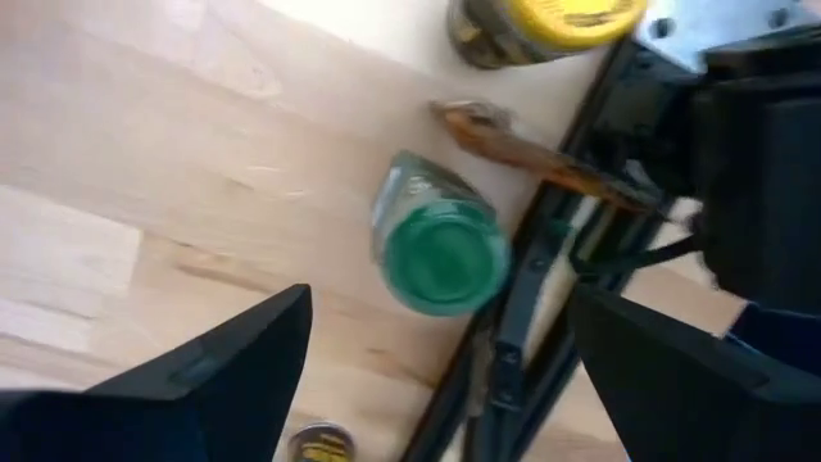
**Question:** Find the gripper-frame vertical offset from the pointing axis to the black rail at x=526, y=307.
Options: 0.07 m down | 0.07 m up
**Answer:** 0.07 m down

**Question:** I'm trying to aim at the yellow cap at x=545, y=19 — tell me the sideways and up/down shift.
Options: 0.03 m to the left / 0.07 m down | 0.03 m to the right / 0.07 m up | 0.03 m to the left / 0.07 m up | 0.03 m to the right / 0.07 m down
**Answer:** 0.03 m to the right / 0.07 m up

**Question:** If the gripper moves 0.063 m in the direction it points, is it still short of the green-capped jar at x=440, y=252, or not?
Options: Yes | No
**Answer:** No

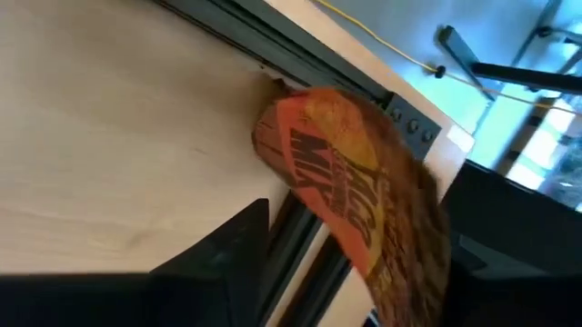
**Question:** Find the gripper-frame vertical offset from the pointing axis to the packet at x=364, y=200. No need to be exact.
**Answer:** 0.01 m up

